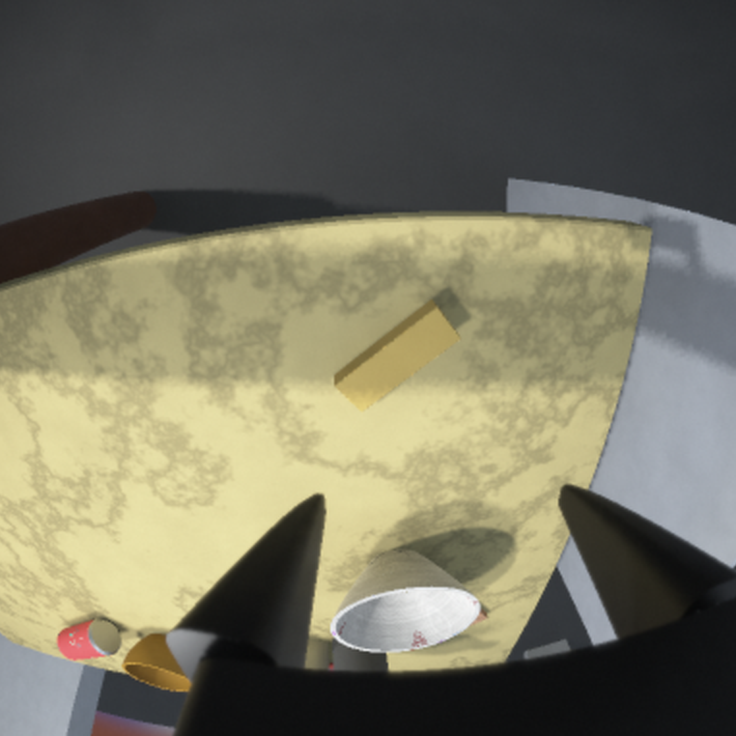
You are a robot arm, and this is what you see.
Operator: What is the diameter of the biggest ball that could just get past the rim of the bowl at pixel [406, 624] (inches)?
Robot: 4.7 inches
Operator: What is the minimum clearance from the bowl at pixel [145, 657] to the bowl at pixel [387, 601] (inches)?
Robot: 9.9 inches
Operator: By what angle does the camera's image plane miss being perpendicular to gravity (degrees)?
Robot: 28°
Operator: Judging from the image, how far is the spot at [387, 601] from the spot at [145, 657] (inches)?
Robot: 12.6 inches
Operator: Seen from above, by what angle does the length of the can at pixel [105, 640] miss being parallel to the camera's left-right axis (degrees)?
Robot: 33°
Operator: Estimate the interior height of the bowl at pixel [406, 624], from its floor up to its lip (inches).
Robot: 2.4 inches
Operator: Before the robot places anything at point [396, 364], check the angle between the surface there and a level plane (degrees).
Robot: 0°
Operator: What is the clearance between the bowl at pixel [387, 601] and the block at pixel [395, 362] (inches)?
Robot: 5.3 inches
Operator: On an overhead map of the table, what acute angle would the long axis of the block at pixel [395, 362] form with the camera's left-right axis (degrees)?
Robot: 39°
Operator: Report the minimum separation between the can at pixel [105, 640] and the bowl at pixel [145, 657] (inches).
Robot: 0.5 inches
